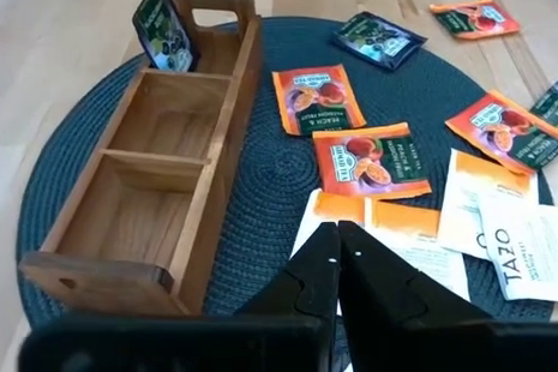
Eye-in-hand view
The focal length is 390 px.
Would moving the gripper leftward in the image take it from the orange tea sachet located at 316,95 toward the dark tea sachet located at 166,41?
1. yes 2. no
1
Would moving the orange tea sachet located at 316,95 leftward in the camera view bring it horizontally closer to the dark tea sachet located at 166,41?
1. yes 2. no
1
